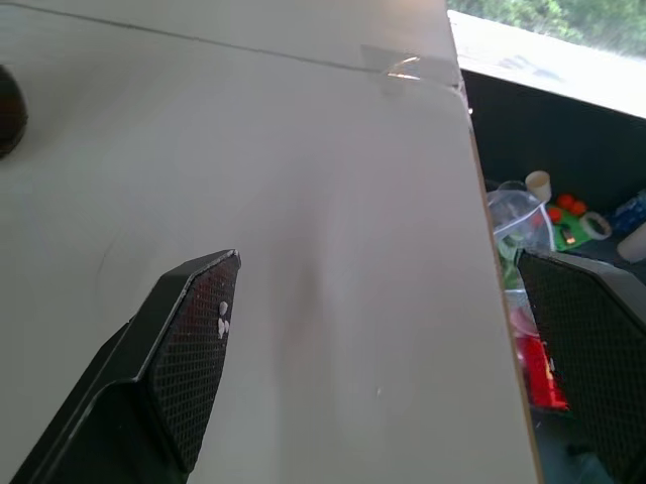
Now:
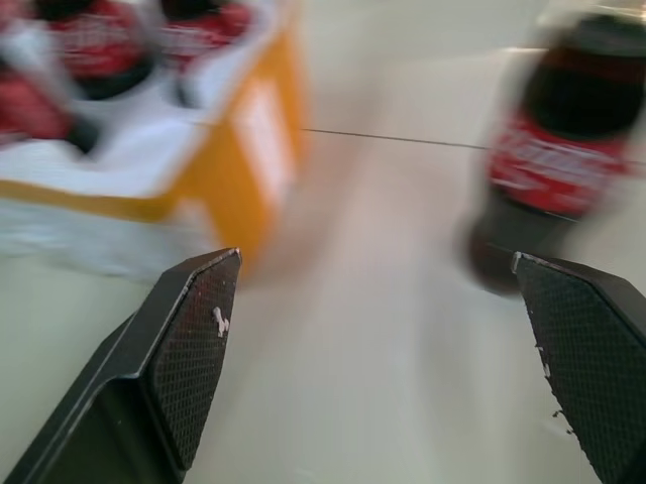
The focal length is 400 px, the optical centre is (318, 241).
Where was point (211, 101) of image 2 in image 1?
out of view
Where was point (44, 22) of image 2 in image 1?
out of view
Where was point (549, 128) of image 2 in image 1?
out of view
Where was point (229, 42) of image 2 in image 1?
out of view
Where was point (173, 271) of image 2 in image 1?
on the gripper
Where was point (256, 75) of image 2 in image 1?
out of view
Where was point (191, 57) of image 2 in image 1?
out of view
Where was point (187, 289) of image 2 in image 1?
on the gripper
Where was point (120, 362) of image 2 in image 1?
on the gripper
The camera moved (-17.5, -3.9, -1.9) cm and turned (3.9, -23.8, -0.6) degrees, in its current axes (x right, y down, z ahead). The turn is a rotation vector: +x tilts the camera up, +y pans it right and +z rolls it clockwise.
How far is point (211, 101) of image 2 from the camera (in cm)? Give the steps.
Same point in image 1: out of view, so can't triangulate
Depth by eye ≈ 18.9 cm
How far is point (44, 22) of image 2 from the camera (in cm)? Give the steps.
Same point in image 1: out of view, so can't triangulate
Depth by eye ≈ 22.0 cm
